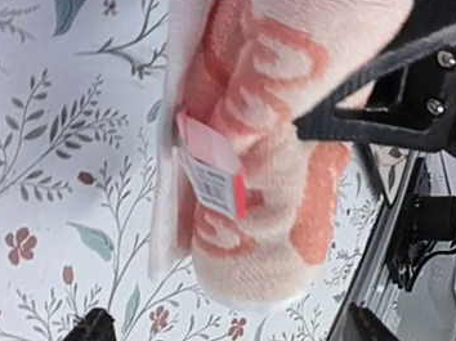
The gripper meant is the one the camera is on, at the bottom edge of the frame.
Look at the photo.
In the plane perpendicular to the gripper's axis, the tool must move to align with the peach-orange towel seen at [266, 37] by 0.9 centimetres to the right and 5.4 centimetres up.
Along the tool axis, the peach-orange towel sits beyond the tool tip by 5.2 centimetres.
